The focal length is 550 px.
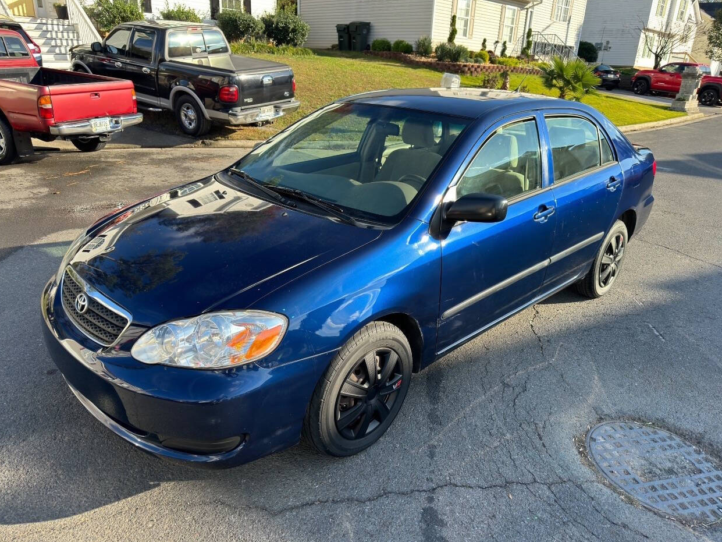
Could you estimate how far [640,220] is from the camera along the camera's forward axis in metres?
5.16

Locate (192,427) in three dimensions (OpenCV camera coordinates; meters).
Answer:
(-0.69, 0.64, 2.27)

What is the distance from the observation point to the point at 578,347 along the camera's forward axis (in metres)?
4.13

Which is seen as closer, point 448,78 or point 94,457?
point 94,457

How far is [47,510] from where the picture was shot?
245 centimetres

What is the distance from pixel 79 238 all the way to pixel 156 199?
518 millimetres

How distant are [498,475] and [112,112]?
314 inches

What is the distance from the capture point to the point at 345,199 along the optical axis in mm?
3238

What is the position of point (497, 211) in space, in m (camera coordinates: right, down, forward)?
(0.71, -0.31, 2.89)

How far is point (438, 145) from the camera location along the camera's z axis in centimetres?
335

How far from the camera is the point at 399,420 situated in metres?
3.19

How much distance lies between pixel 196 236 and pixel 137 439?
3.44 feet

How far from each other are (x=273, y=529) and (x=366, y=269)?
123cm

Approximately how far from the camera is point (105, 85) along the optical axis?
27.1ft

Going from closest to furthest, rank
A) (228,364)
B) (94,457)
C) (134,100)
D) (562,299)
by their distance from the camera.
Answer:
(228,364)
(94,457)
(562,299)
(134,100)

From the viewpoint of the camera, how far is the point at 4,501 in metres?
2.49

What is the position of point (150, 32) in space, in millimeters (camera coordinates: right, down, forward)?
(-4017, -4539, 10591)

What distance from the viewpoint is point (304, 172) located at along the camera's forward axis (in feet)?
11.9

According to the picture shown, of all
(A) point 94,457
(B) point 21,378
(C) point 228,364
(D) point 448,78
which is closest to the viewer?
(C) point 228,364

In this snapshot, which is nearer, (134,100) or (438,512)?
(438,512)

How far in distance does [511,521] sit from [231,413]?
138 cm

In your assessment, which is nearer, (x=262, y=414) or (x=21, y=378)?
(x=262, y=414)

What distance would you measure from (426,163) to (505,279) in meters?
0.90
